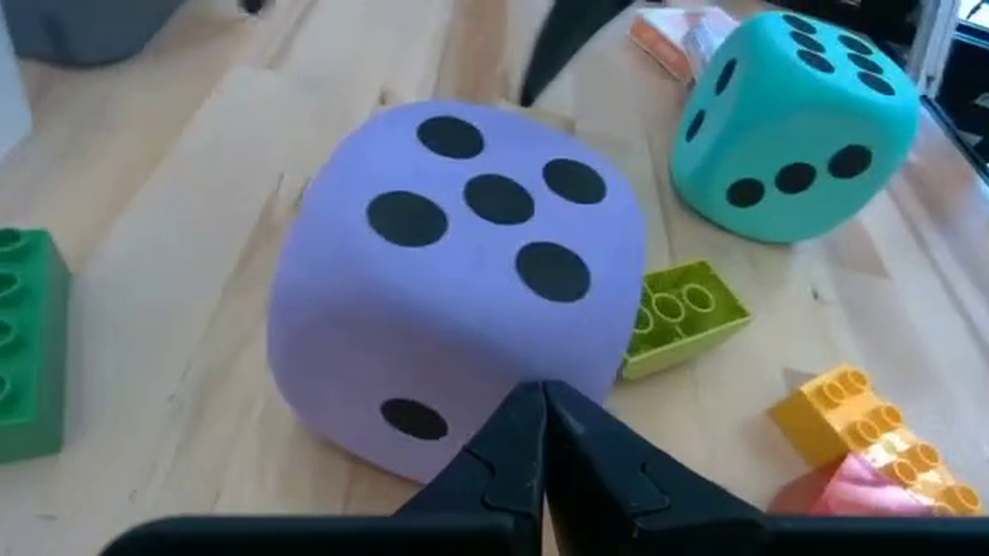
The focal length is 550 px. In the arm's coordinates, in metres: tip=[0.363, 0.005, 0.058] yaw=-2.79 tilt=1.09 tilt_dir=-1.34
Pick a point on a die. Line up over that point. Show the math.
Die: at (457, 289)
Where the gripper would land: (480, 529)
Offset right in the image ≈ -0.021 m
Offset up in the image ≈ 0.015 m
Image right, in the arm's axes = (cos(yaw), sin(yaw)) = (cos(-2.79), sin(-2.79)) = (-0.939, -0.344)
Image up, in the arm's axes = (-sin(yaw), cos(yaw)) = (0.344, -0.939)
Move = offset right * image right + offset up * image up = -0.021 * (-0.939, -0.344) + 0.015 * (0.344, -0.939) = (0.025, -0.007) m
Goal = tip + move = (0.363, 0.005) + (0.025, -0.007) = (0.388, -0.002) m
Distance to move = sqrt(0.025^2 + (-0.007)^2) = 0.026 m
Lined up before the move (within 0.02 m)? 0.026 >= 0.02, so no
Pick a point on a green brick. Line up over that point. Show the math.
Green brick: at (7, 269)
Where the gripper would land: (480, 529)
Offset right in the image ≈ -0.140 m
Offset up in the image ≈ 0.051 m
Image right, in the arm's axes = (cos(yaw), sin(yaw)) = (cos(-2.79), sin(-2.79)) = (-0.939, -0.344)
Image up, in the arm's axes = (-sin(yaw), cos(yaw)) = (0.344, -0.939)
Move = offset right * image right + offset up * image up = -0.140 * (-0.939, -0.344) + 0.051 * (0.344, -0.939) = (0.149, 0.000) m
Goal = tip + move = (0.363, 0.005) + (0.149, 0.000) = (0.512, 0.005) m
Distance to move = sqrt(0.149^2 + 0.000^2) = 0.149 m
Lined up before the move (within 0.02 m)? 0.149 >= 0.02, so no
